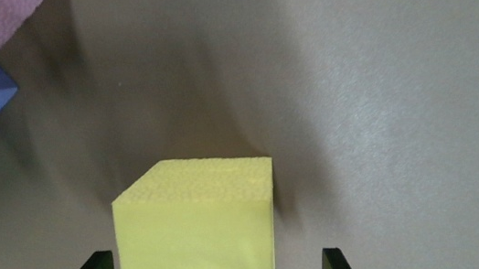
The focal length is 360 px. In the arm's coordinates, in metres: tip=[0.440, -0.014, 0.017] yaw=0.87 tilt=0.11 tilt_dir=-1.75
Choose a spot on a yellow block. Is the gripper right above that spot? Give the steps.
Yellow block: at (195, 220)
Where the gripper would land: (219, 253)
Error right in the picture ≈ -0.004 m
Error up in the picture ≈ 0.032 m
Picture right, in the arm's axes = (cos(yaw), sin(yaw)) = (cos(0.87), sin(0.87)) = (0.645, 0.764)
Picture up, in the arm's axes = (-sin(yaw), cos(yaw)) = (-0.764, 0.645)
Move = error right · picture right + error up · picture up = -0.004 · (0.645, 0.764) + 0.032 · (-0.764, 0.645) = (-0.027, 0.018) m
New position = tip + move = (0.440, -0.014) + (-0.027, 0.018) = (0.413, 0.004) m
Distance to move = √((-0.027)² + 0.018²) = 0.032 m
Lined up (within 0.02 m)? 0.032 ≥ 0.02, so no
